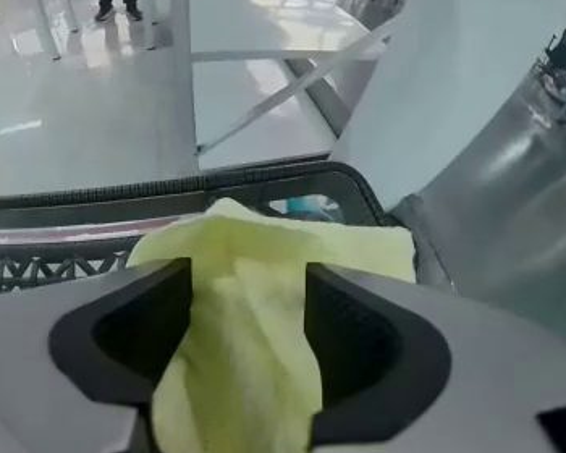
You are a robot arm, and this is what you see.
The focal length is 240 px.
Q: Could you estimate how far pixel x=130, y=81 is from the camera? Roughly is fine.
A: about 106 cm
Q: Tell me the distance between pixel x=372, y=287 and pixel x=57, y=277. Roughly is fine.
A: about 25 cm
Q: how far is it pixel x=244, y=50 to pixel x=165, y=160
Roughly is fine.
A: about 69 cm
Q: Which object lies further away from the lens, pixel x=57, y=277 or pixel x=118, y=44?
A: pixel x=118, y=44
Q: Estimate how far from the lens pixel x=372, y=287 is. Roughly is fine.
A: about 9 cm
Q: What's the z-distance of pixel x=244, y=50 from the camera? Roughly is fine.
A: about 41 cm
